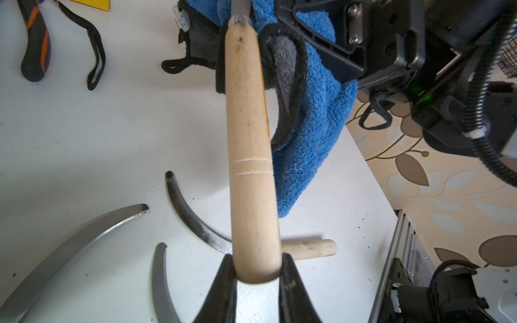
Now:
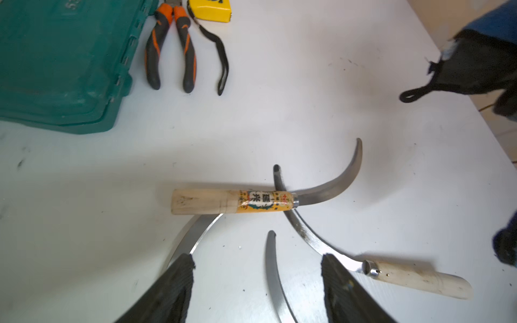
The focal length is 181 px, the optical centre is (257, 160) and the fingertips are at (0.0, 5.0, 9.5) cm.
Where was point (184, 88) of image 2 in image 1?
[24, 75]
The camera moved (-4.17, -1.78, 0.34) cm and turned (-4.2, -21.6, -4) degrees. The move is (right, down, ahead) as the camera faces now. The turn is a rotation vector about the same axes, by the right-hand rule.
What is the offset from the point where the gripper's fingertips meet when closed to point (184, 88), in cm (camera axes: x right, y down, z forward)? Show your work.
Same point in image 1: (24, 75)
Lens distortion: small
Without the rotation = (24, 75) rotated by (4.2, 21.6, 4) degrees = (151, 76)
Parallax in x = 151 − 184 = -33 px
Pixels from centre = 151 − 257 = -106 px
Depth = (focal length × move right − pixels from centre × move ahead) / parallax = (181 × (-4.17) − (-106) × 0.34) / (-33) = (-754.77 − (-36.04)) / (-33) = -718.73 / (-33) = 21.8 cm
Right of the camera ≈ -8.8 cm
Down from the camera ≈ -8.1 cm
Offset = (right, down, depth) − fingertips = (-8.8, -8.1, 21.8) − (0.0, 5.0, 9.5) = (-8.8, -13.1, 12.3) cm
Is that point where the fingertips would close? no
